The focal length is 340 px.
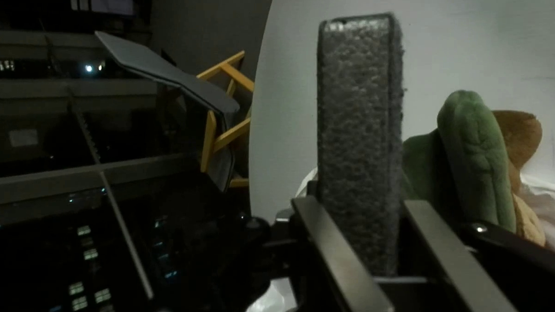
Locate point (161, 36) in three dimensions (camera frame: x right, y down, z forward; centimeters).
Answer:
(-118.5, -121.9, 348.3)

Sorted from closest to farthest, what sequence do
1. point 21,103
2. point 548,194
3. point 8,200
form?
point 548,194, point 8,200, point 21,103

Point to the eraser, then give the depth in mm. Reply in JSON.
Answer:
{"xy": [358, 121], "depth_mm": 111}

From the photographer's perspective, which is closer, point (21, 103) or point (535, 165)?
point (535, 165)

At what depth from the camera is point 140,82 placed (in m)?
3.336

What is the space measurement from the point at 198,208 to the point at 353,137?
8.653 feet

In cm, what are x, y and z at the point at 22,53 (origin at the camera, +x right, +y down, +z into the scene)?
(-253.3, -102.0, 343.8)

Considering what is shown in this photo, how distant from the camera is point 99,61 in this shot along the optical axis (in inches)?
144.25

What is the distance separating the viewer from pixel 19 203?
2.129m

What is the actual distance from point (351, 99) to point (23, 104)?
3.538 m

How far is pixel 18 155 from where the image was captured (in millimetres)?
2887

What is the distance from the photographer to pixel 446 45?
0.254 m

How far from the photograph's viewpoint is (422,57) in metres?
0.270

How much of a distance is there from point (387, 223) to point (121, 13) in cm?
427.8

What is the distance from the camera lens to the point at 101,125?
9.912 ft

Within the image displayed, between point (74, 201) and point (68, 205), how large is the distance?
0.133ft

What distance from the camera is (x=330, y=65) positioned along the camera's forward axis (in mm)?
112
